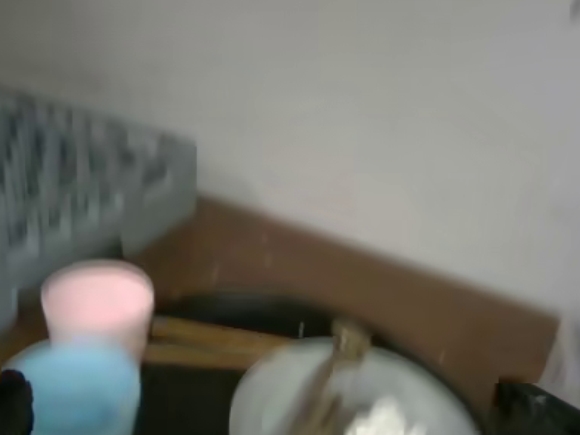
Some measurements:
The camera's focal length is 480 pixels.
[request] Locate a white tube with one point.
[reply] white tube not found
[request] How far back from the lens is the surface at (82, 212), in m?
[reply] 0.49
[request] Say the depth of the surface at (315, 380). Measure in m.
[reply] 0.41
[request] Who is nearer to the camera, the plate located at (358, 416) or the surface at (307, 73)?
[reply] plate located at (358, 416)
